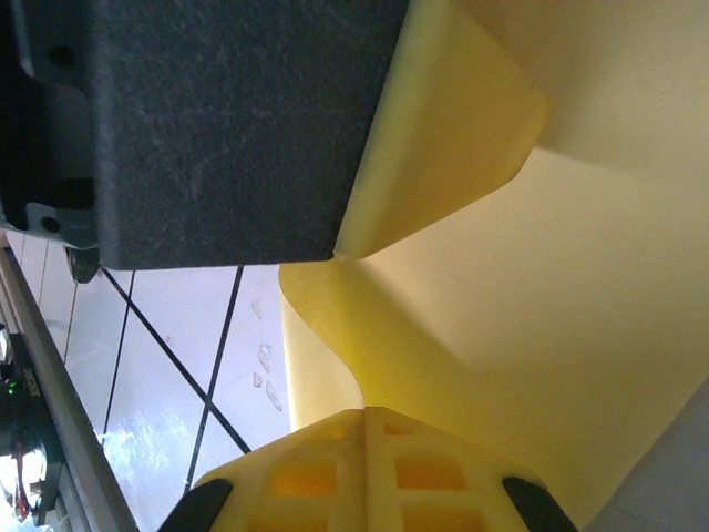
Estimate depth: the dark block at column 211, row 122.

48 mm or so.

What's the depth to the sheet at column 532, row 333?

The sheet at column 532, row 333 sits about 89 mm away.

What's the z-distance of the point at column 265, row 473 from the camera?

The point at column 265, row 473 sits about 66 mm away.

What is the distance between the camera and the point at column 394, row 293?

About 114 mm from the camera.

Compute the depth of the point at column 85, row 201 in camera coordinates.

67 mm, roughly.

